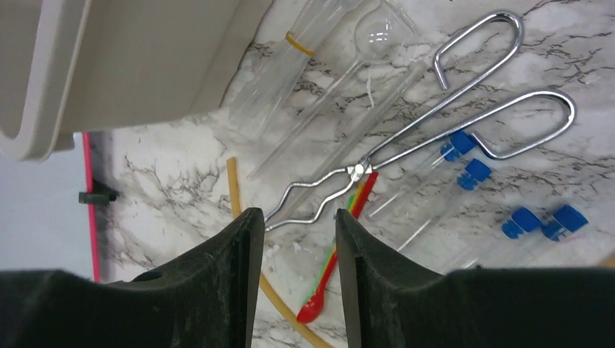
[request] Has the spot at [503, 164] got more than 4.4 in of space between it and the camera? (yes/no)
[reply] Yes
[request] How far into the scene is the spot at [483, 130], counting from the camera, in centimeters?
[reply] 19
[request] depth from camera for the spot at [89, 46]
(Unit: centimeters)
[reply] 15
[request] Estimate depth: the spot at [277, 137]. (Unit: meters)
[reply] 0.26
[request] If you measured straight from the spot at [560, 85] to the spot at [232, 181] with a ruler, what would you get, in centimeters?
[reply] 24
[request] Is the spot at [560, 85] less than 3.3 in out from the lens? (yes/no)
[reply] No
